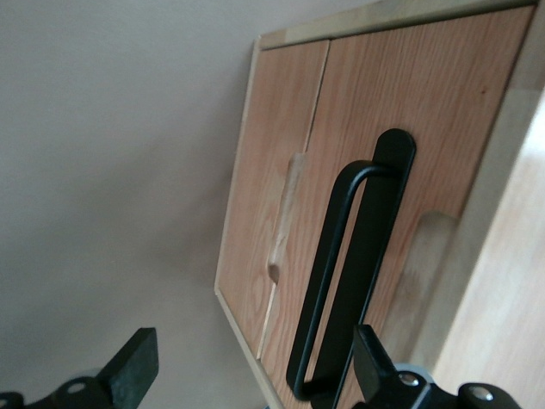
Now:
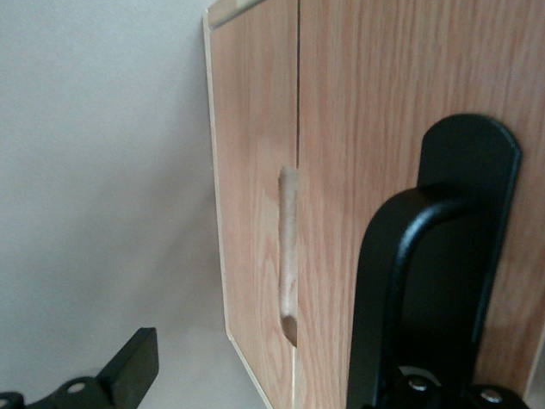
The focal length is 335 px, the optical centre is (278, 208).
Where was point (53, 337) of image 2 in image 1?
[84, 256]
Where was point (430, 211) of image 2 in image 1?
[369, 168]
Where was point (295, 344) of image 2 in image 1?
[276, 281]
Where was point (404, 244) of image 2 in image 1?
[352, 184]
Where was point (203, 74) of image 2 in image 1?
[245, 81]
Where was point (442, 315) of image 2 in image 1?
[371, 236]
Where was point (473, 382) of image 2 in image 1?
on the gripper
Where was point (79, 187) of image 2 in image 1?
[136, 143]
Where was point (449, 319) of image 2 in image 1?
[374, 238]
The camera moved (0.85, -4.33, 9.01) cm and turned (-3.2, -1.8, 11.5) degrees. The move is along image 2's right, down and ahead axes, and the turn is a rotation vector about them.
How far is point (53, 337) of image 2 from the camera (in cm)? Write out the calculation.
Match in image 1: (84, 256)
Lens distortion: small
Corrected for the turn = (84, 256) rotated by (3.2, 1.8, -11.5) degrees = (111, 272)
Disparity in y = 272 - 337 = -65 px
Pixels from centre = 272 - 208 = 64 px
Depth = (focal length * move down - pixels from centre * move ahead) / disparity = (335 * (-4.33) - 64 * 9.01) / (-65) = (-1450.55 - 576.64) / (-65) = -2027.19 / (-65) = 31.2 cm
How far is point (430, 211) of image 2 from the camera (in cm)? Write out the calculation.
Match in image 1: (369, 168)
Lens distortion: small
Corrected for the turn = (369, 168) rotated by (3.2, 1.8, -11.5) degrees = (369, 130)
Disparity in y = 130 - 211 = -81 px
Pixels from centre = 130 - 208 = -78 px
Depth = (focal length * move down - pixels from centre * move ahead) / disparity = (335 * (-4.33) - (-78) * 9.01) / (-81) = (-1450.55 - (-702.78)) / (-81) = -747.77 / (-81) = 9.2 cm
